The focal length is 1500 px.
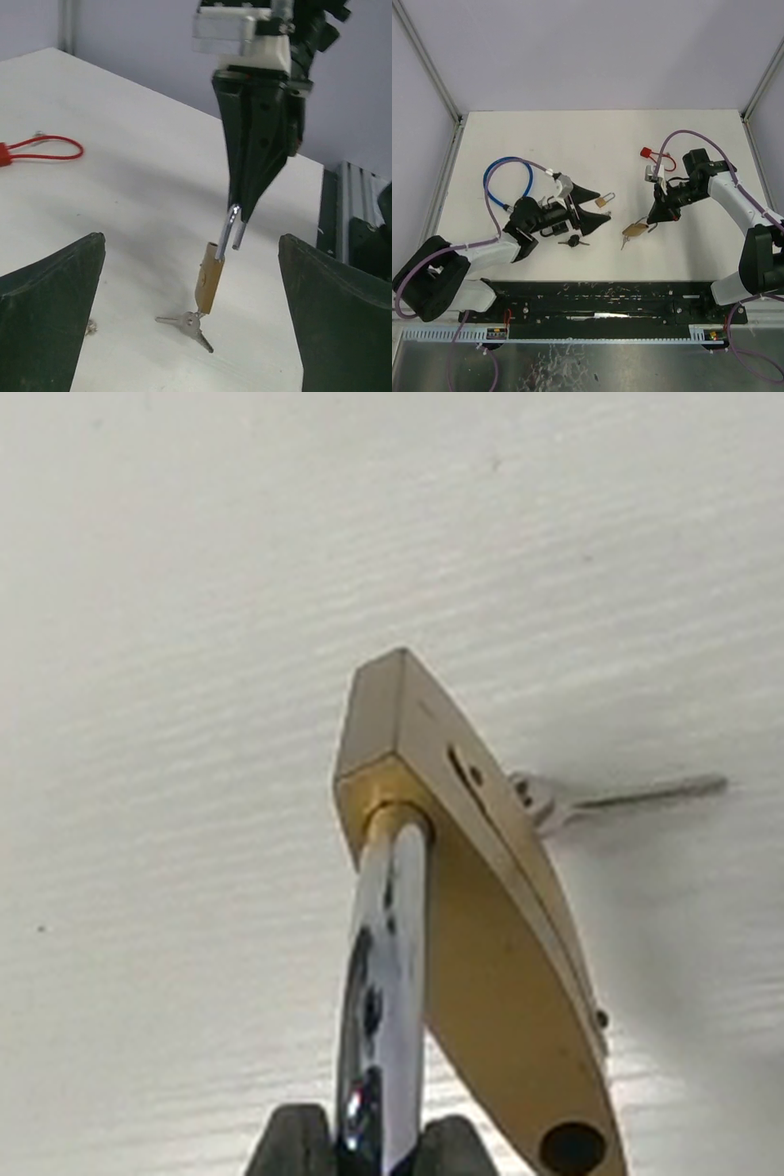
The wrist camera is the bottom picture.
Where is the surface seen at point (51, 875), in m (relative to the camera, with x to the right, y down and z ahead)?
(-0.069, 0.019, 0.305)

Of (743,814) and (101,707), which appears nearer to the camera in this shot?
(743,814)

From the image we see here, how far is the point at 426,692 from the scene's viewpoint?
202 mm

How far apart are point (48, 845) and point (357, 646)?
0.076m

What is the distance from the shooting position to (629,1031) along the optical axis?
262 mm

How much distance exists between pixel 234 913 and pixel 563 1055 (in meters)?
0.118

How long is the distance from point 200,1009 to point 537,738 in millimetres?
83

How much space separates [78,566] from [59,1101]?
0.109 metres

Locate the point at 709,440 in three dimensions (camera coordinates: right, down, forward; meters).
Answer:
(0.056, -0.060, 0.275)

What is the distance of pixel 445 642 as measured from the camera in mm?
285

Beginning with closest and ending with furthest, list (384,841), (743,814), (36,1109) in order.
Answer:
(384,841) < (743,814) < (36,1109)

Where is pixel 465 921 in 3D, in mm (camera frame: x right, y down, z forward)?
(9, 17, 178)

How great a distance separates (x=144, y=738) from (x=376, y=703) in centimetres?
12.0

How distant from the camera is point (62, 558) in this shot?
31.6 centimetres

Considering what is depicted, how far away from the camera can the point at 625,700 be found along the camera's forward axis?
27.2cm

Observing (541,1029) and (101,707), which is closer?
(541,1029)

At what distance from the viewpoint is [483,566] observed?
285 millimetres

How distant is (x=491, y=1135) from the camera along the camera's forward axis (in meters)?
0.265

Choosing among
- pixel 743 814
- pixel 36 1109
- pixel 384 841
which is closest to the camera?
pixel 384 841

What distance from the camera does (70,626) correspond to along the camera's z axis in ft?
1.025

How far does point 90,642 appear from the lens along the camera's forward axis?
310 millimetres

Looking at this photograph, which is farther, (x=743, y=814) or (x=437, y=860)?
(x=743, y=814)
